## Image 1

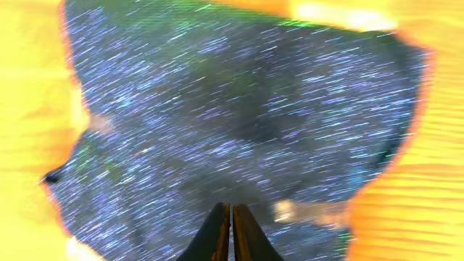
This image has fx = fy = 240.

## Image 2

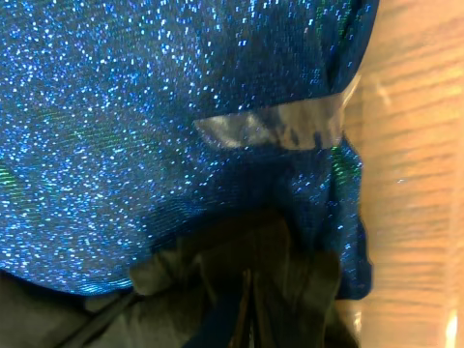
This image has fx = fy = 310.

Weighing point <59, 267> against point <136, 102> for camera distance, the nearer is point <136, 102>.
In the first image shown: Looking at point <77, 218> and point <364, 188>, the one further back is point <77, 218>.
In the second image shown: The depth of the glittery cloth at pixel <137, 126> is 0.136 meters.
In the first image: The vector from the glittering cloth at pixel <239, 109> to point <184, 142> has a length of 0.054 meters.
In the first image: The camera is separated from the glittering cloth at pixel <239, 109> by 0.189 meters.
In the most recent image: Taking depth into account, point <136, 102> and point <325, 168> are 0.085 meters apart.
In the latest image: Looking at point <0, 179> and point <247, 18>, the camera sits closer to point <247, 18>.
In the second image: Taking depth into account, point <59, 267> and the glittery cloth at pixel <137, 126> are 0.083 meters apart.
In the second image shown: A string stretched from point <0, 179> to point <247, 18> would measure 0.132 meters.
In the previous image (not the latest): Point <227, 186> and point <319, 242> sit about 0.094 meters from each other.
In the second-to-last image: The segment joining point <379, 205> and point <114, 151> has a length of 0.230 meters.
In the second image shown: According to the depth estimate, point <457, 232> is 0.159 meters from the camera.
